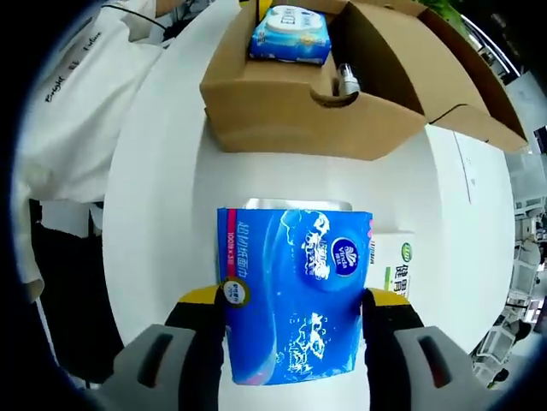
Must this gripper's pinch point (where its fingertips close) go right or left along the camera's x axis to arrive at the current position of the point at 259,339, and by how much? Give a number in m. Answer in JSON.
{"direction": "left", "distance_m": 0.028}

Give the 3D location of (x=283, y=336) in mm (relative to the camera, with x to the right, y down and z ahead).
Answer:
(-3, 72, 83)

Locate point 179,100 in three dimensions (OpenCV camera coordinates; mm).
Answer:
(-138, -137, 166)

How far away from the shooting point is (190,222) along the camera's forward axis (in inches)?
5.95

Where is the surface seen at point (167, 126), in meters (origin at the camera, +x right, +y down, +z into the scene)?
(-0.143, -0.097, 0.160)

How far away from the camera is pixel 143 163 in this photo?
15.1 cm

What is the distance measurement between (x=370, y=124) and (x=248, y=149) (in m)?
0.11

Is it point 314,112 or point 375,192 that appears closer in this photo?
point 314,112

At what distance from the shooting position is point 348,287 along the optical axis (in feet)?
0.31

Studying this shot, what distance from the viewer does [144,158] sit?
152 millimetres

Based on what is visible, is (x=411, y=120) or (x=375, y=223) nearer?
(x=411, y=120)

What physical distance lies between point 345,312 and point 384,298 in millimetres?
25

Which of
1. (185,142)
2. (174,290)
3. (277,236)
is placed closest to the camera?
(277,236)

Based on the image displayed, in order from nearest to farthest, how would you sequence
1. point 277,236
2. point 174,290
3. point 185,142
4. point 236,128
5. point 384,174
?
point 277,236 → point 236,128 → point 174,290 → point 185,142 → point 384,174

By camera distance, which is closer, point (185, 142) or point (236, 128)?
point (236, 128)

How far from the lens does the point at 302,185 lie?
0.549 feet

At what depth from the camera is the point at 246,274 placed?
0.09 m

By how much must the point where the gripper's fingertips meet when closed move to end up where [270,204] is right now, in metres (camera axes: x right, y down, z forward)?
(-0.027, -0.059, 0.030)

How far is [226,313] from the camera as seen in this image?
0.292 ft

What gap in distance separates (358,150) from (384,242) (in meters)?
0.09

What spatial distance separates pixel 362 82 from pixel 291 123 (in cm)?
13.1

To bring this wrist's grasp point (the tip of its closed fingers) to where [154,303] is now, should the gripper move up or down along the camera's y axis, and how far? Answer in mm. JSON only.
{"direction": "down", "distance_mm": 47}

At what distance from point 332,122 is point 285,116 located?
0.107ft

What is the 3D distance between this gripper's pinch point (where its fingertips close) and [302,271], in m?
0.04

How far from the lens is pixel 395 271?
138 millimetres

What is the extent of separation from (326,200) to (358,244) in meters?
0.07

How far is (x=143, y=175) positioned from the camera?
0.15 metres
